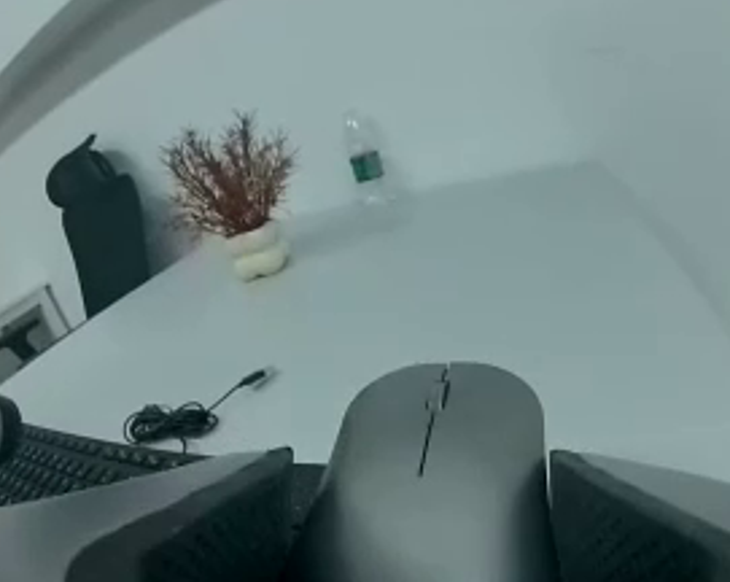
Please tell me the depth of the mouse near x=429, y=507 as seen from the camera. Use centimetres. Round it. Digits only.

8

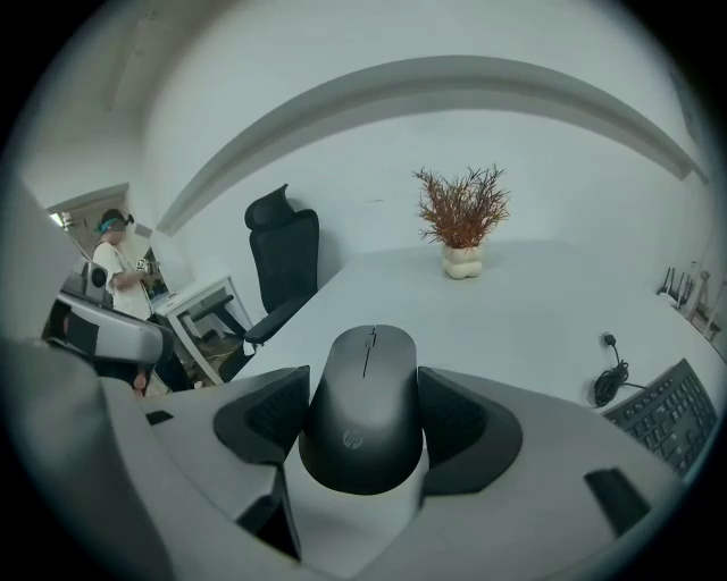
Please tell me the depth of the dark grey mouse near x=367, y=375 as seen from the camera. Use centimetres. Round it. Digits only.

9

